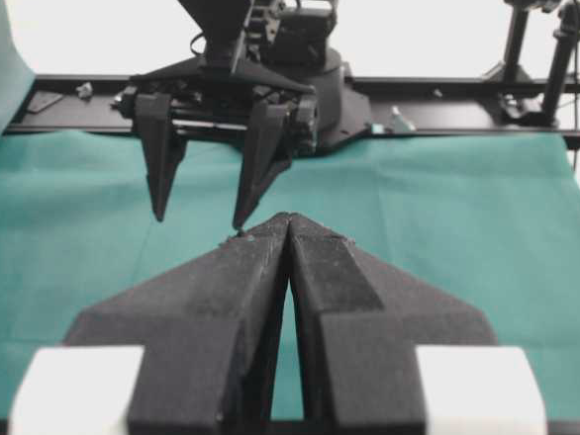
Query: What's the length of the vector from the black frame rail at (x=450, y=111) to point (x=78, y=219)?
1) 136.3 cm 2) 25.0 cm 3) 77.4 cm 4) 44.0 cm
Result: 4
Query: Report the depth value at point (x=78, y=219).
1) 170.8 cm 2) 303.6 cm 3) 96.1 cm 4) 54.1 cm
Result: 4
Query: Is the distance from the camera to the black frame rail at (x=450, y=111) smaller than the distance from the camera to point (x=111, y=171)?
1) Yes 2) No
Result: 2
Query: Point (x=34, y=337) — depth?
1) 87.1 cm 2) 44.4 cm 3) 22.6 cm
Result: 2
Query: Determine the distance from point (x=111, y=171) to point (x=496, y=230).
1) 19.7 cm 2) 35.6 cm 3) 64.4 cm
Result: 2
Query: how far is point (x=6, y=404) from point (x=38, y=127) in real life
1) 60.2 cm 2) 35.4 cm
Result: 2
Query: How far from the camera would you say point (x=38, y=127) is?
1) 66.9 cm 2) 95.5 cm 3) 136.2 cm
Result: 1
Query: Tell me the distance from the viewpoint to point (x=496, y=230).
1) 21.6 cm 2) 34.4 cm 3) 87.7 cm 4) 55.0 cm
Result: 4
